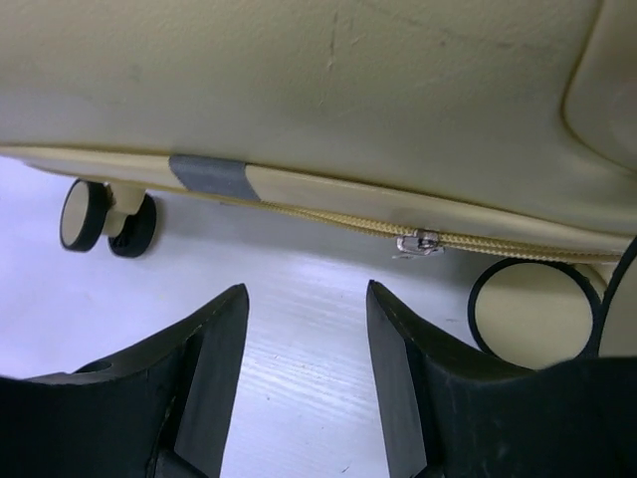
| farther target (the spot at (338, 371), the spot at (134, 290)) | The spot at (134, 290). |
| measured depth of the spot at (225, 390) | 11.2 cm. |
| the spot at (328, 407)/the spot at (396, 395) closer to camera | The spot at (396, 395). |
